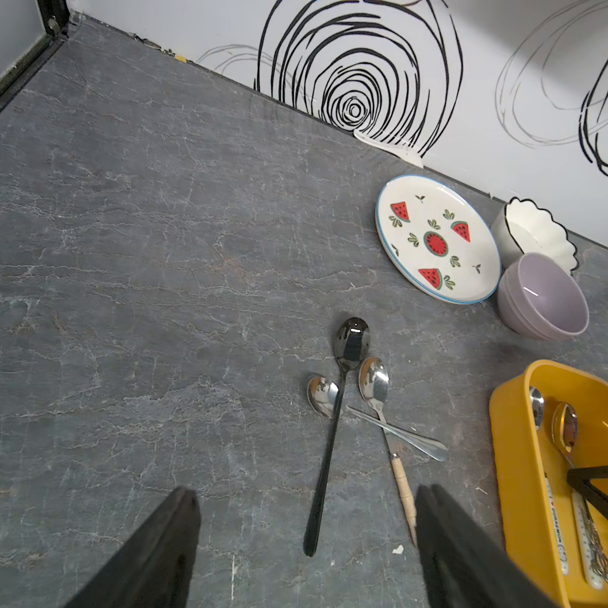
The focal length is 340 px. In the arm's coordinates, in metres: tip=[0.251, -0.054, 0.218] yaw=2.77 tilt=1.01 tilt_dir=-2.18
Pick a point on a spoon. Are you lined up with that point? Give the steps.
Spoon: pixel (351, 345)
Spot straight below the gripper: (213, 504)
Gap right in the picture ≈ 0.120 m
Gap up in the picture ≈ 0.136 m
Picture right, in the arm's axes = (cos(yaw), sin(yaw)) = (cos(2.77), sin(2.77)) = (-0.932, 0.363)
Picture up, in the arm's axes = (-sin(yaw), cos(yaw)) = (-0.363, -0.932)
Move = gap right * picture right + gap up * picture up = 0.120 * (-0.932, 0.363) + 0.136 * (-0.363, -0.932) = (-0.161, -0.083) m
Target = tip + move = (0.251, -0.054) + (-0.161, -0.083) = (0.090, -0.137) m
Distance to move = sqrt((-0.161)^2 + (-0.083)^2) = 0.181 m
Lined up (within 0.02 m)? 0.181 >= 0.02, so no
